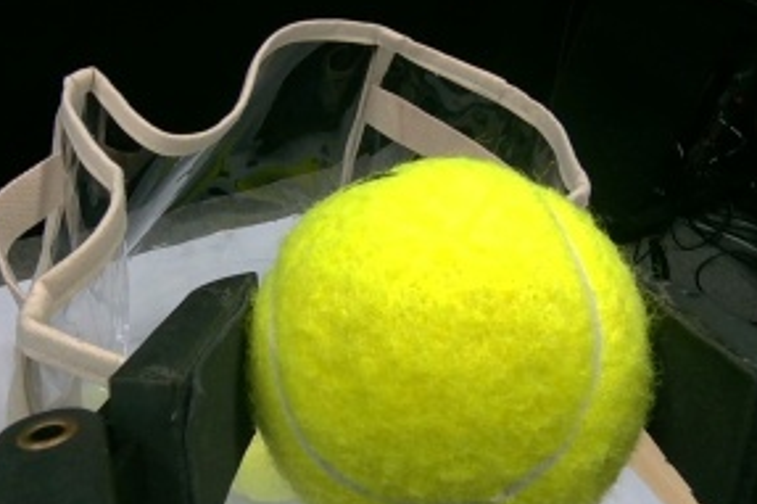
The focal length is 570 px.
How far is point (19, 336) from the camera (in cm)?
13.8
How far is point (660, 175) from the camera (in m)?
1.617
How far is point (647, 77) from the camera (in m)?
1.376
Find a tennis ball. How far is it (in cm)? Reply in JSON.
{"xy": [452, 365], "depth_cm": 5.8}
